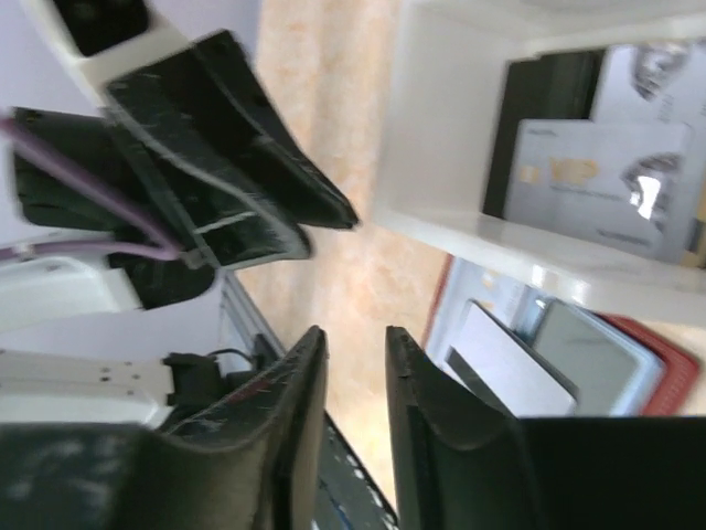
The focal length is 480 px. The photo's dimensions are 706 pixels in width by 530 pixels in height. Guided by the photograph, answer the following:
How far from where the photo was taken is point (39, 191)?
0.289m

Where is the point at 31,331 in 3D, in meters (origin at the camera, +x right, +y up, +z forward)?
(-0.491, -0.102, 0.740)

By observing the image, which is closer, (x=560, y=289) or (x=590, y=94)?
(x=560, y=289)

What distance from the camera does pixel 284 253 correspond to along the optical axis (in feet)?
0.686

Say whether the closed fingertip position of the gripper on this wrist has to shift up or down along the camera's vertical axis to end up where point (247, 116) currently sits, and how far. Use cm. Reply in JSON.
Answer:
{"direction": "up", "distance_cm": 9.1}

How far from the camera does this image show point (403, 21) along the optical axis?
0.236 m

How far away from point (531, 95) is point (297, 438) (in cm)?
22.4

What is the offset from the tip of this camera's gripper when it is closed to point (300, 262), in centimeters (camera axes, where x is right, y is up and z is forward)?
(-6.2, 2.5, 41.1)

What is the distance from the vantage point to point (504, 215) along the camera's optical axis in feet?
0.863

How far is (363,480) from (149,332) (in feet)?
1.781

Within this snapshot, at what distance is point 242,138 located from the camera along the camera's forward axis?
0.223 m

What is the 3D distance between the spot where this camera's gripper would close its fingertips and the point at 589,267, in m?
0.083

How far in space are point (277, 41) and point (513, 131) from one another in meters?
0.464

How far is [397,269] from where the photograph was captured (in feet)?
1.251

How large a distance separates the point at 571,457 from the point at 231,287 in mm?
827

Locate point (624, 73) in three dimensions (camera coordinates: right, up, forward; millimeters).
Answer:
(118, 83, 201)

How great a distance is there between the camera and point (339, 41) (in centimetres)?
46.7

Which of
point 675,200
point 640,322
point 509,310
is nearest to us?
point 675,200

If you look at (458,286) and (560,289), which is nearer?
(560,289)

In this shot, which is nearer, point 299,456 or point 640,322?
point 299,456

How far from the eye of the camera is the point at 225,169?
0.684 feet

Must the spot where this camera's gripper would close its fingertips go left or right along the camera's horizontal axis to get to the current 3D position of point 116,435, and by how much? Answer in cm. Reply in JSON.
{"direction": "left", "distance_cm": 1.8}

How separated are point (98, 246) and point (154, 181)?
13.4 cm

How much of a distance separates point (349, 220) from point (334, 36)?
34.6 centimetres

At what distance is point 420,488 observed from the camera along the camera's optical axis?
0.236 ft

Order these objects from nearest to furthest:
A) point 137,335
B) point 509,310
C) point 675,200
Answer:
1. point 675,200
2. point 509,310
3. point 137,335

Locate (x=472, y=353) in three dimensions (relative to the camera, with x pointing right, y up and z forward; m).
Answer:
(0.074, -0.054, 0.290)
